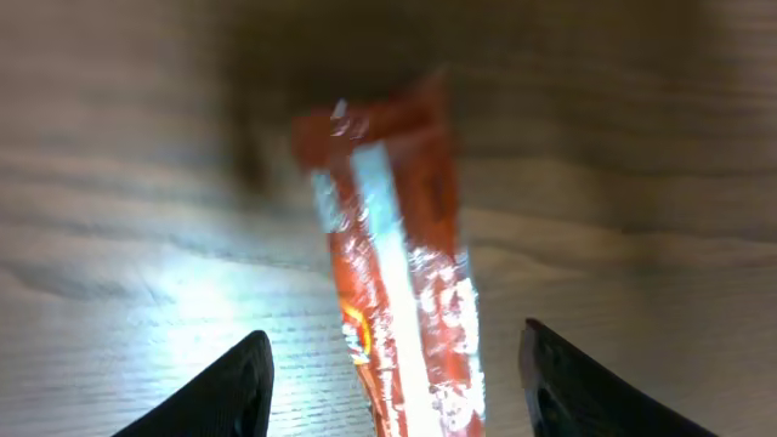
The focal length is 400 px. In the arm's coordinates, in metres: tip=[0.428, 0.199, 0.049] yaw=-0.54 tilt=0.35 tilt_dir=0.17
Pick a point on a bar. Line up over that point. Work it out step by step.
Bar: at (401, 302)
Spot straight below the gripper: (353, 296)
Offset right in the picture ~ 0.016 m
Offset up in the picture ~ -0.003 m
Picture right, in the arm's axes = (cos(yaw), sin(yaw)) = (cos(-0.54), sin(-0.54)) = (0.858, -0.514)
Picture up, in the arm's axes = (-sin(yaw), cos(yaw)) = (0.514, 0.858)
Move = offset right * picture right + offset up * picture up = 0.016 * (0.858, -0.514) + (-0.003) * (0.514, 0.858) = (0.012, -0.011) m
Goal = tip + move = (0.428, 0.199) + (0.012, -0.011) = (0.440, 0.188) m
Distance to move = sqrt(0.012**2 + (-0.011)**2) = 0.016 m
Lined up before the move (within 0.02 m)? 0.016 < 0.02, so yes
